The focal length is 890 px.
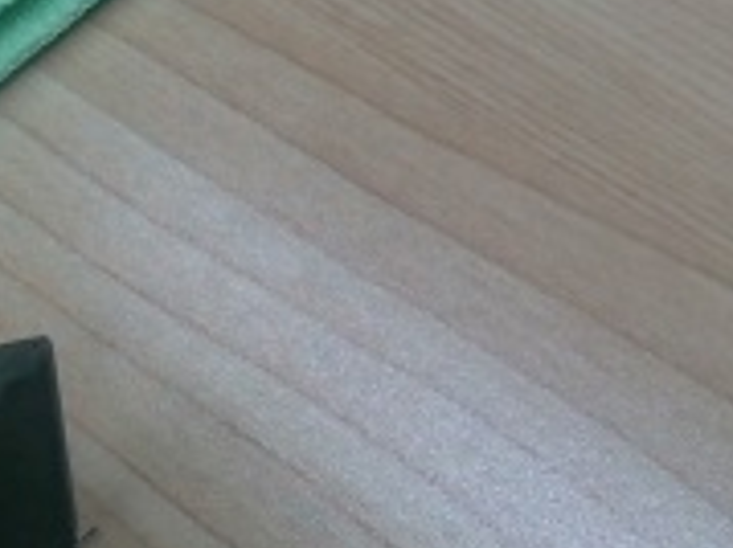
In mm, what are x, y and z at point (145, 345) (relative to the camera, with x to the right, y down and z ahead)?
(-26, 9, 107)

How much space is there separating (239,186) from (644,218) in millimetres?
52

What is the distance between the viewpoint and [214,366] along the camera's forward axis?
0.105 meters

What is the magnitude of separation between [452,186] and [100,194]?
1.80 inches

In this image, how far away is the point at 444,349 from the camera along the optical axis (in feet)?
0.343

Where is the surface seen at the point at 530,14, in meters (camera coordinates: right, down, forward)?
(0.024, -0.038, 0.130)

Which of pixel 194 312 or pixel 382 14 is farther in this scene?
pixel 382 14

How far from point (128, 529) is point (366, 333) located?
3.4 centimetres

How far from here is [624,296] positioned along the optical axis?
0.106 metres

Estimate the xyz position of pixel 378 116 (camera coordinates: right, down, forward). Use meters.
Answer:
(0.002, -0.021, 0.122)

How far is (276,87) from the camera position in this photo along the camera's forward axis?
0.411ft

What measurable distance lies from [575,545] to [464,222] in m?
0.042

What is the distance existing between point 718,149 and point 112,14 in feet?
0.288

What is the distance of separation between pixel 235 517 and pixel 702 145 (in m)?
0.076

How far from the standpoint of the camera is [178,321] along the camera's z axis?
0.109 metres

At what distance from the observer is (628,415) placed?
9.9cm

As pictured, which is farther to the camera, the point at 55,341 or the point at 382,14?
the point at 382,14

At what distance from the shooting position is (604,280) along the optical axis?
10.8 centimetres

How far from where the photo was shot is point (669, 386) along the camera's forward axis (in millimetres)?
100

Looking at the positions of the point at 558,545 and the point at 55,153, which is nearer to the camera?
the point at 558,545

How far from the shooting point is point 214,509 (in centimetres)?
9.7
